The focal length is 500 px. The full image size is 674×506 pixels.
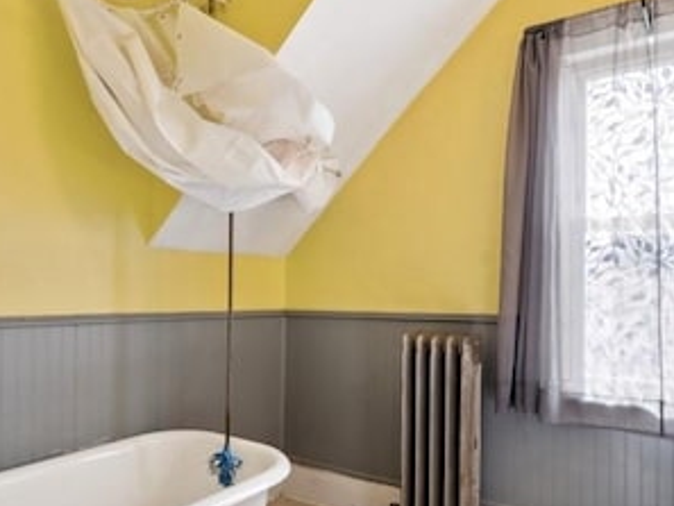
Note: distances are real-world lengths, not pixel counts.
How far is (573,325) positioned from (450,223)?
0.67 m

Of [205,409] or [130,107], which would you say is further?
[205,409]

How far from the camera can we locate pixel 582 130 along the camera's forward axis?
1976mm

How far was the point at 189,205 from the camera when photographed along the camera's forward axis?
82.4 inches

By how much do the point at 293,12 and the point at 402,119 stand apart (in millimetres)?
760

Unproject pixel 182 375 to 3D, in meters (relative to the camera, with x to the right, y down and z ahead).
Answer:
(-0.72, 0.58, 2.23)

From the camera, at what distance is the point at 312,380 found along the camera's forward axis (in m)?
2.63

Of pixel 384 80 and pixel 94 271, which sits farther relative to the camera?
pixel 384 80

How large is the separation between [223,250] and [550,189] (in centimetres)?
149

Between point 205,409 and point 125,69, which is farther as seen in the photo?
point 205,409

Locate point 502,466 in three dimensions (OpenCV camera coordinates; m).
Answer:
(0.70, 0.92, 2.10)

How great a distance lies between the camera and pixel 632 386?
72.2 inches

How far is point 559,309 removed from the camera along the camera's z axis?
1939mm

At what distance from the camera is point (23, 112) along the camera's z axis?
5.67 feet

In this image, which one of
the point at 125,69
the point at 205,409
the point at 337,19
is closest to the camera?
the point at 125,69

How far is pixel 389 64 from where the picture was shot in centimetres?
222

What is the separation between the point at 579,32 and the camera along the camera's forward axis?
199 cm

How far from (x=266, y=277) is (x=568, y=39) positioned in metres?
1.74

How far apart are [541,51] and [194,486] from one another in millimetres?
2195

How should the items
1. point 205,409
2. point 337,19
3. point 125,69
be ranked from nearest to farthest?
point 125,69
point 337,19
point 205,409

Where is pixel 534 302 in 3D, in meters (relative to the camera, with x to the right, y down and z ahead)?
(0.76, 0.20, 1.96)

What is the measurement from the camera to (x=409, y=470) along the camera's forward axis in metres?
2.08

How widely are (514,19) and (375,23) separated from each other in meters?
0.61
